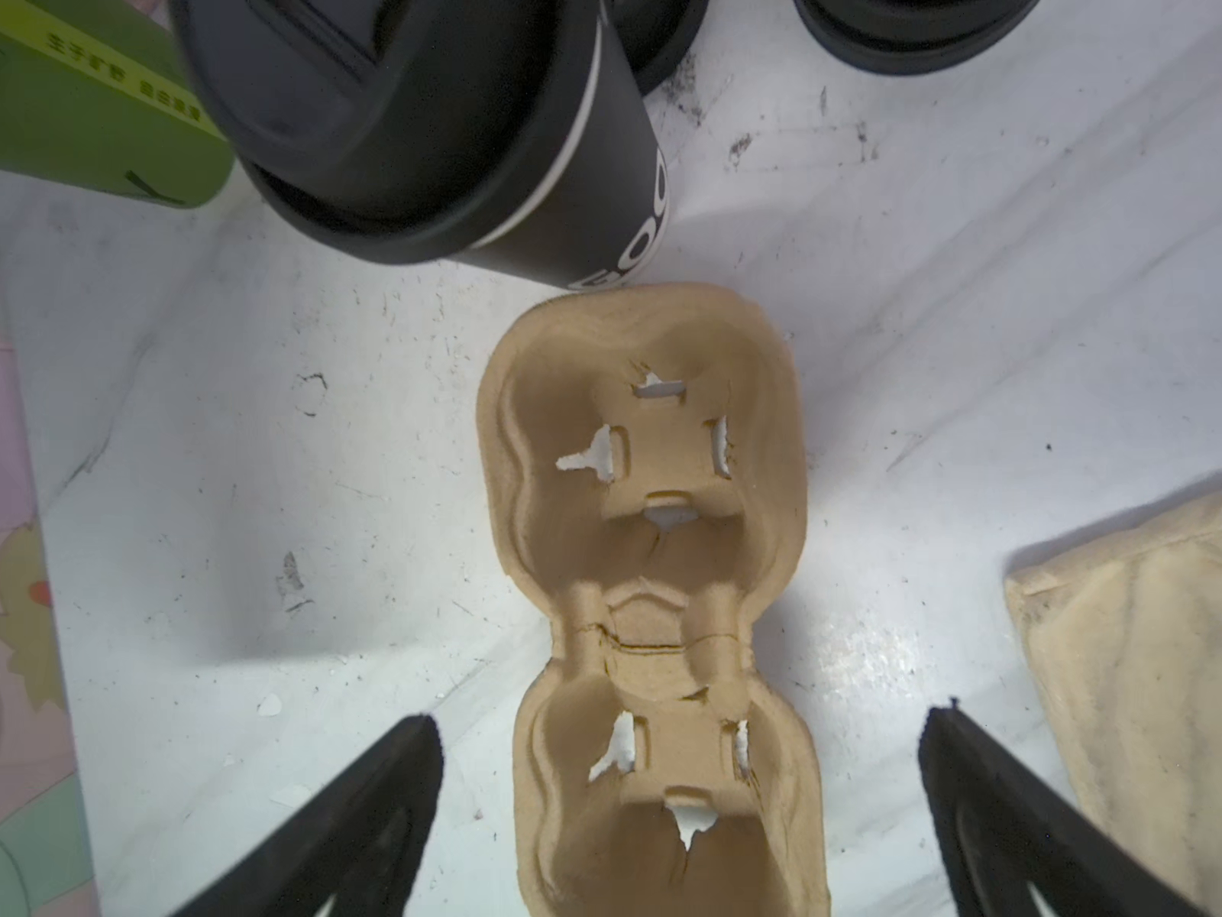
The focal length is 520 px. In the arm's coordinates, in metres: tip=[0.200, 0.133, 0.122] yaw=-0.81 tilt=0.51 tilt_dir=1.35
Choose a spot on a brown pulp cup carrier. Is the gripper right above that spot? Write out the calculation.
Brown pulp cup carrier: pixel (641, 403)
Going straight down, the gripper lands at: (735, 604)
Error right in the picture ≈ -0.044 m
Error up in the picture ≈ 0.060 m
Picture right, in the arm's axes = (cos(yaw), sin(yaw)) = (cos(-0.81), sin(-0.81)) = (0.689, -0.724)
Picture up, in the arm's axes = (-sin(yaw), cos(yaw)) = (0.724, 0.689)
Move = error right × picture right + error up × picture up = -0.044 × (0.689, -0.724) + 0.060 × (0.724, 0.689) = (0.013, 0.073) m
Goal = tip + move = (0.200, 0.133) + (0.013, 0.073) = (0.213, 0.206) m
Distance to move = √(0.013² + 0.073²) = 0.074 m
Lined up (within 0.02 m)? 0.074 ≥ 0.02, so no
